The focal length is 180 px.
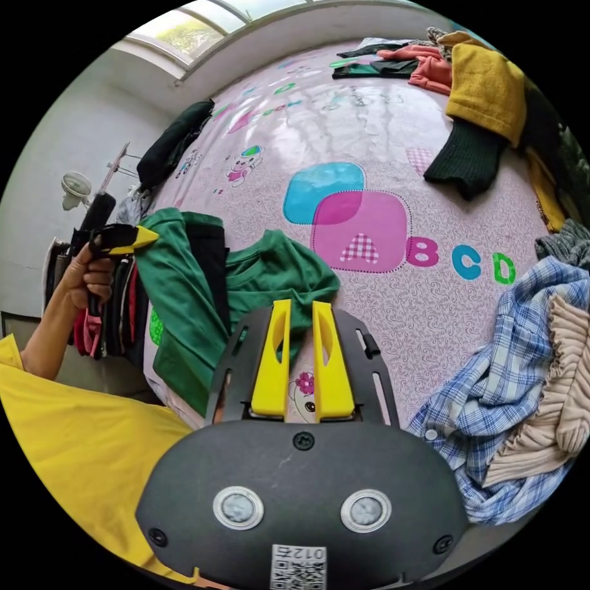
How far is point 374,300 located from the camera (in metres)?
0.216

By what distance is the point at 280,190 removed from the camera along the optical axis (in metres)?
0.318

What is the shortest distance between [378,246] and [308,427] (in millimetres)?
234

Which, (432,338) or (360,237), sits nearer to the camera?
(432,338)

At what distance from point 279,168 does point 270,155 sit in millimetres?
71

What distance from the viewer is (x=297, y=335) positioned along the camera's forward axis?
9.58 inches

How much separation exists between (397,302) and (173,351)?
449 millimetres

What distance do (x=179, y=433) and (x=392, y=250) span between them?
571 millimetres

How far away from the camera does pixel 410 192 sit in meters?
0.209

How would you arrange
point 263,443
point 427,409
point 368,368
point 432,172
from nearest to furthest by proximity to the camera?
point 263,443
point 368,368
point 427,409
point 432,172

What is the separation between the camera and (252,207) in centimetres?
34.2

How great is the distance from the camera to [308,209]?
282 millimetres

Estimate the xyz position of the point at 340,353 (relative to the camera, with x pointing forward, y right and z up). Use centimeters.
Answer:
(7.8, 2.1, -2.7)

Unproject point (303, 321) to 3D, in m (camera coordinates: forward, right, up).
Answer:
(0.234, 0.011, -0.035)

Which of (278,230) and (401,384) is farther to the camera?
(278,230)

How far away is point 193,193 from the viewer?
48.6 centimetres

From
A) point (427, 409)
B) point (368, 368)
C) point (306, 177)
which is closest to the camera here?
point (368, 368)

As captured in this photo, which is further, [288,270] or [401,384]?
[288,270]

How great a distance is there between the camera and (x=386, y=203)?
0.737 ft

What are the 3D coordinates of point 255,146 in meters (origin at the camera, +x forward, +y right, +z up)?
(0.395, -0.113, 0.415)

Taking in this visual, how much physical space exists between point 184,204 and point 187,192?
0.187 ft

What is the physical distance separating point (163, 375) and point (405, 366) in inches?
19.61

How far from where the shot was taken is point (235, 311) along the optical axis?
0.300 metres
